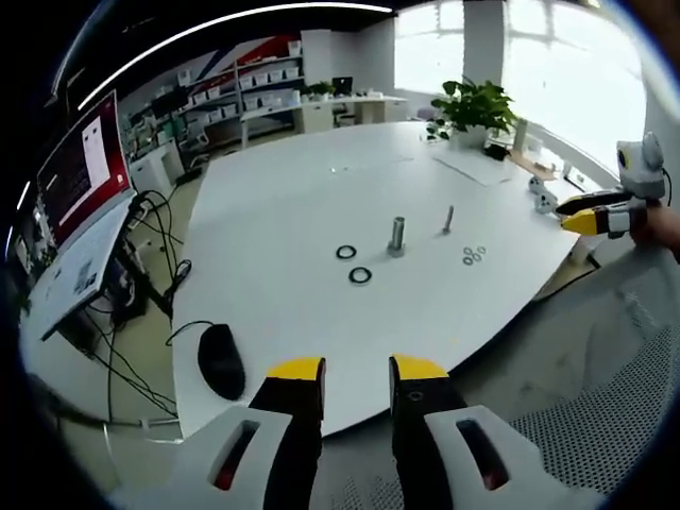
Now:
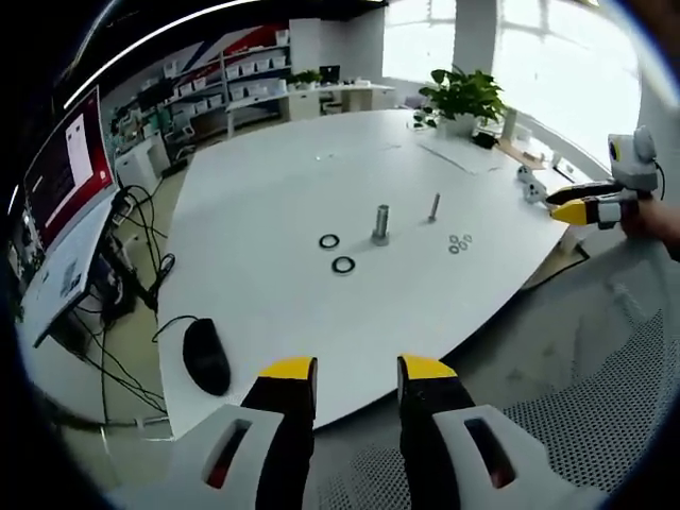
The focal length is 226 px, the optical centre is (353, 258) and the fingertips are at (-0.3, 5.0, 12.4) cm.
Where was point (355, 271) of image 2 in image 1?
[371, 282]
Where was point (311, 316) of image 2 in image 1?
[327, 325]
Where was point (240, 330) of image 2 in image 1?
[256, 337]
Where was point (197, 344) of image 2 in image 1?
[212, 349]
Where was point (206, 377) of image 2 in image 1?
[220, 381]
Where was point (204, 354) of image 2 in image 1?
[219, 358]
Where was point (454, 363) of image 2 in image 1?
[462, 374]
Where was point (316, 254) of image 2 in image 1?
[332, 264]
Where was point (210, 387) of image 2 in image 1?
[224, 391]
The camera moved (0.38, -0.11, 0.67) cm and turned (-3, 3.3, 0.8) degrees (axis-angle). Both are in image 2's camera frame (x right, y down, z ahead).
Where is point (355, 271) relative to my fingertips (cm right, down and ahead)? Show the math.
Same point in image 1: (371, 282)
Lens distortion: small
With the camera's turn undone = (371, 282) rotated by (3, -3.3, -0.8) degrees = (358, 270)
Shift in x = 358 - 355 = 3 px, too small to triangulate
Depth ≈ 34.0 cm
Right of the camera = (x - centre x) × depth / focal length = (355 - 353) × 34.0 / 226 = 0.3 cm
Down from the camera = (y - centre y) × depth / focal length = (271 - 258) × 34.0 / 226 = 2.0 cm
Offset = (right, down, depth) - fingertips = (0.3, 2.0, 34.0) - (-0.3, 5.0, 12.4) = (0.6, -3.0, 21.6) cm
Between the fingers? no
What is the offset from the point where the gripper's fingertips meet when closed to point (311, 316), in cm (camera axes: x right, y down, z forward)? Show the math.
Same point in image 1: (327, 325)
Lens distortion: small
With the camera's turn undone = (327, 325) rotated by (3, -3.3, -0.8) degrees = (315, 313)
Shift in x = 315 - 311 = 4 px, too small to triangulate
Depth ≈ 29.1 cm
Right of the camera ≈ -5.6 cm
Down from the camera ≈ 7.6 cm
Offset = (right, down, depth) - fingertips = (-5.6, 7.6, 29.1) - (-0.3, 5.0, 12.4) = (-5.3, 2.6, 16.7) cm
Between the fingers? no
